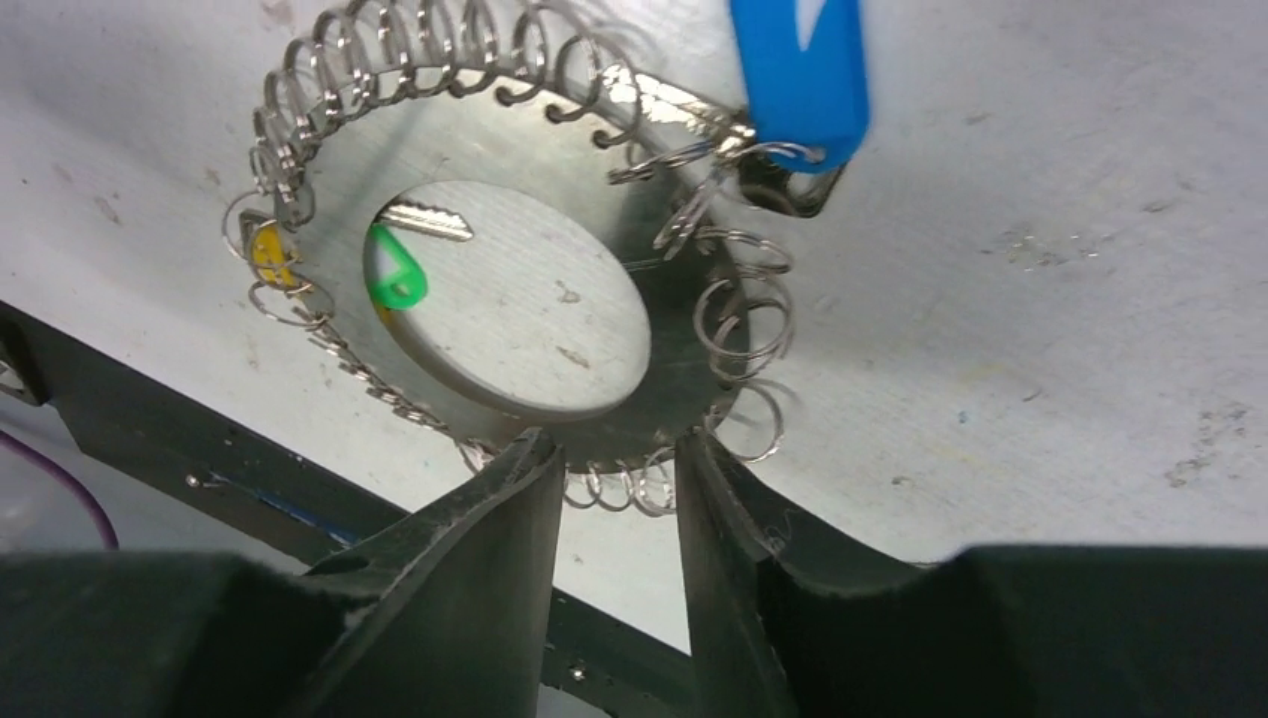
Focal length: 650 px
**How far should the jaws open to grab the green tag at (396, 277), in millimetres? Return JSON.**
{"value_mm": 23}

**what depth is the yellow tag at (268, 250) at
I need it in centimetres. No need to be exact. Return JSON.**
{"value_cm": 20}

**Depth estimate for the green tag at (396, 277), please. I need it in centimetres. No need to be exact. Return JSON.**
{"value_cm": 20}

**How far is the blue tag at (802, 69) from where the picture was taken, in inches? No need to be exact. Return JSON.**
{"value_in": 5}

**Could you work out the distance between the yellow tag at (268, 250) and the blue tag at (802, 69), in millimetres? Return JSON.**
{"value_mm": 169}

